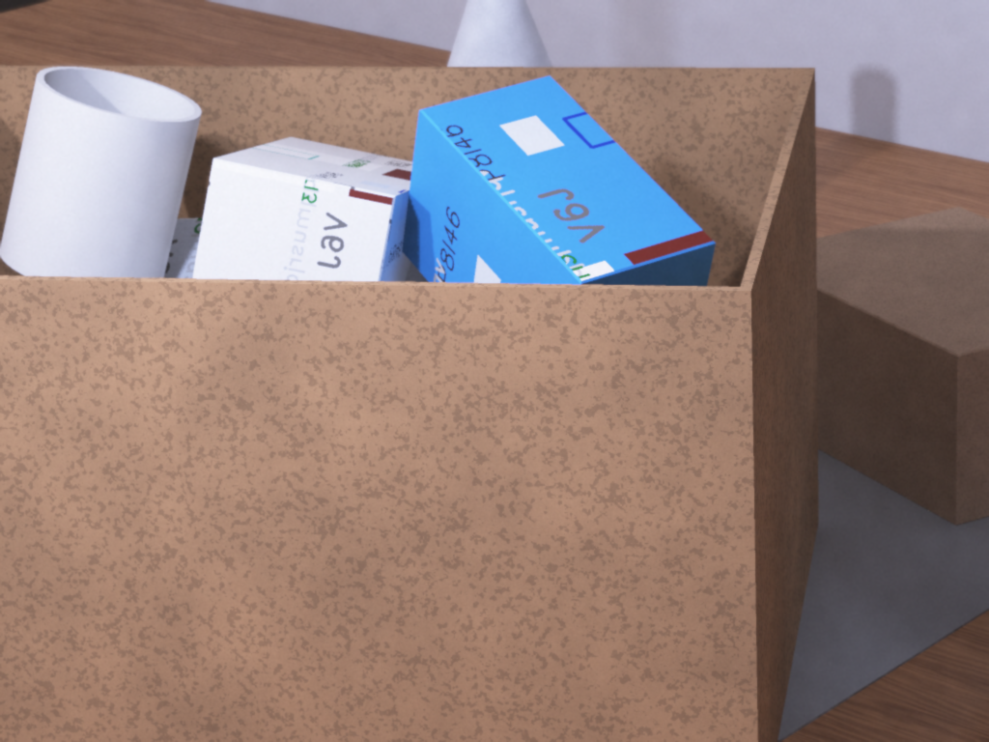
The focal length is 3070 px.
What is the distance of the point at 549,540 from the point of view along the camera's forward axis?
1135 millimetres

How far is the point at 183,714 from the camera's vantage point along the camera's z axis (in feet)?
3.898

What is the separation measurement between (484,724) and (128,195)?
0.285 metres

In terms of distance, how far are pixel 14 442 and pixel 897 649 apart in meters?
0.395

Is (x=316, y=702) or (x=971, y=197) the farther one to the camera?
(x=971, y=197)

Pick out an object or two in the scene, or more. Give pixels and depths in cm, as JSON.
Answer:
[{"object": "mug", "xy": [98, 176], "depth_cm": 128.4}]

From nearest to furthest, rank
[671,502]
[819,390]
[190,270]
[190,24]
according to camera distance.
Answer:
[671,502] < [190,270] < [819,390] < [190,24]

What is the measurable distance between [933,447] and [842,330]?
8.2 centimetres

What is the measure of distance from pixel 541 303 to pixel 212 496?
5.92 inches

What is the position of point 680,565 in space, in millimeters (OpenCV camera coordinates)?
(68, 72, 1129)

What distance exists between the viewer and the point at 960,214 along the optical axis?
5.220 feet

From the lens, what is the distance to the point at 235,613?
1168 mm

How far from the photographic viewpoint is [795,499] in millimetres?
1301

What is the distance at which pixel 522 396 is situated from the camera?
1.116 metres

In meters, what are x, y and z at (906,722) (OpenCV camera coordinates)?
(0.168, 0.143, 1.250)

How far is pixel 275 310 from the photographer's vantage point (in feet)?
3.677

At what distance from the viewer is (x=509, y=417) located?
1120mm

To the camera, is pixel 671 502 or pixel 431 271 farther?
pixel 431 271
